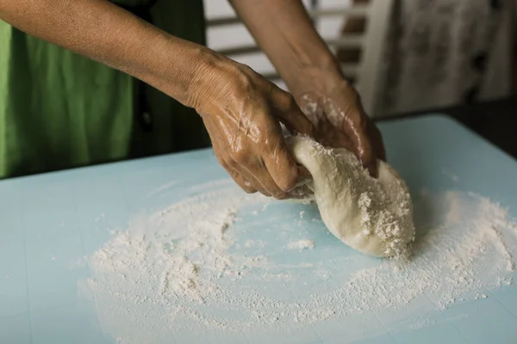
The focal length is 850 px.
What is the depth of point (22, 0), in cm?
79.1
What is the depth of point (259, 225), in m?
0.904
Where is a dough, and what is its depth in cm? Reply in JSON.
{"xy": [358, 199], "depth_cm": 85.8}
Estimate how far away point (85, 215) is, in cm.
90.5
